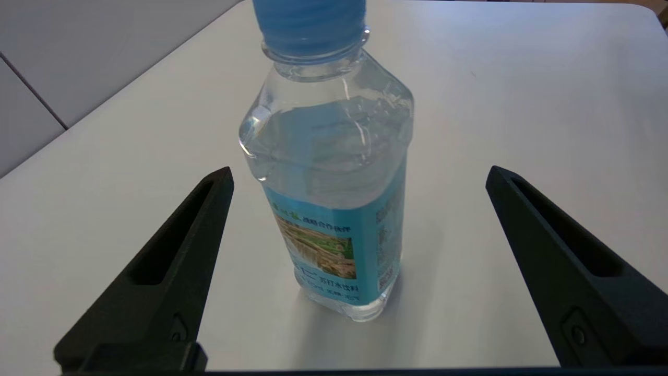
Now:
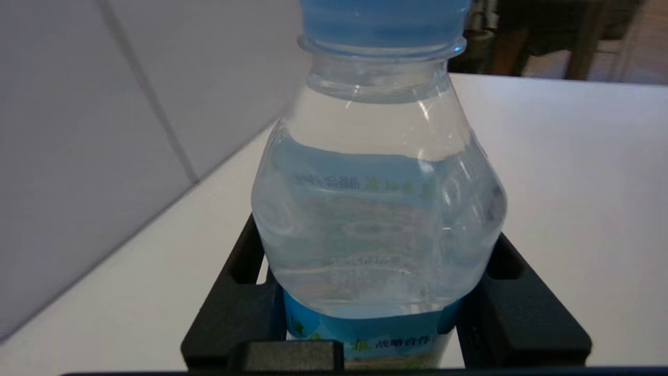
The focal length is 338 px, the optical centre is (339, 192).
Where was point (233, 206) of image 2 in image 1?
[108, 145]
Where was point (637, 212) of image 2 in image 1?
[510, 116]
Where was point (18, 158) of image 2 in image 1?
out of view
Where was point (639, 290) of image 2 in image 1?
hidden
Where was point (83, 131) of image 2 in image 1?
out of view
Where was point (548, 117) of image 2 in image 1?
[445, 35]
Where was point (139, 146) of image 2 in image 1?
out of view
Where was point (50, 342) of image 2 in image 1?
out of view
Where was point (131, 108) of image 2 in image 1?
out of view
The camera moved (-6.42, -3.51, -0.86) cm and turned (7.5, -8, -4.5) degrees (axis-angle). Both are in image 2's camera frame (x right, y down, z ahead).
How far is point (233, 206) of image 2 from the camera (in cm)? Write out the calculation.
Match in image 1: (108, 145)
Lens distortion: small
With the camera's turn undone = (108, 145) rotated by (-7.5, 8, 4.5) degrees = (176, 177)
Shift in x = 176 - 233 = -57 px
Pixels from centre = 176 - 339 = -163 px
Depth = (focal length × move right - pixels from centre × move ahead) / shift = (338 × (-6.42) - (-163) × (-0.86)) / (-57) = (-2169.96 - 140.18) / (-57) = -2310.14 / (-57) = 40.5 cm
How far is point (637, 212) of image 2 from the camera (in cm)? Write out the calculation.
Match in image 1: (510, 116)
Lens distortion: small
With the camera's turn undone = (510, 116) rotated by (-7.5, 8, 4.5) degrees = (574, 173)
Shift in x = 574 - 637 = -63 px
Pixels from centre = 574 - 339 = 235 px
Depth = (focal length × move right - pixels from centre × move ahead) / shift = (338 × (-6.42) - 235 × (-0.86)) / (-63) = (-2169.96 - (-202.1)) / (-63) = -1967.86 / (-63) = 31.2 cm
